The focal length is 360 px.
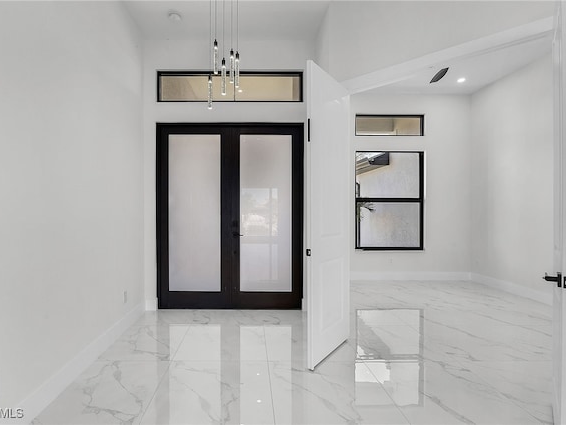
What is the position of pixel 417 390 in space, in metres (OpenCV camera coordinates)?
(0.94, 1.24, 2.56)

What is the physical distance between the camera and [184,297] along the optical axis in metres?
4.56

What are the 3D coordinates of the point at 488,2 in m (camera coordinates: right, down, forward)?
(1.43, -1.46, 2.57)

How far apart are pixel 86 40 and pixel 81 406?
107 inches

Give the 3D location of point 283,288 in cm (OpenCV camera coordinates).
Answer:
(0, 97, 460)

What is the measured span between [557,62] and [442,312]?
3246 millimetres

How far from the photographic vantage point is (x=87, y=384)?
256 centimetres

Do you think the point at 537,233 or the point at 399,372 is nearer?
the point at 399,372

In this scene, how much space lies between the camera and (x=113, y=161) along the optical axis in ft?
11.4

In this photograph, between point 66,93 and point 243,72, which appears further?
point 243,72

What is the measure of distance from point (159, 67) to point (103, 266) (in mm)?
2653

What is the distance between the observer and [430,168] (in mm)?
6533

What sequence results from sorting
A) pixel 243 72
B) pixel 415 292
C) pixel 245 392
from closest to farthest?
pixel 245 392 → pixel 243 72 → pixel 415 292

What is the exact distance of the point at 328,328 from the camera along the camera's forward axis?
10.2 feet

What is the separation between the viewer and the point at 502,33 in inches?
98.5

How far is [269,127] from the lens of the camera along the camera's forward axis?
180 inches

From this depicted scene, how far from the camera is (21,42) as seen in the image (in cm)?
209

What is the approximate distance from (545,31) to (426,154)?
428cm

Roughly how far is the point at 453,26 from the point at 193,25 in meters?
2.82

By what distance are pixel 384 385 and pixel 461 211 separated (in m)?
4.79

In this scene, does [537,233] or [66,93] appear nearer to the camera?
[66,93]

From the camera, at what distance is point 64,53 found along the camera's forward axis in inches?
101

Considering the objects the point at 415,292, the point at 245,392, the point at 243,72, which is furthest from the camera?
the point at 415,292
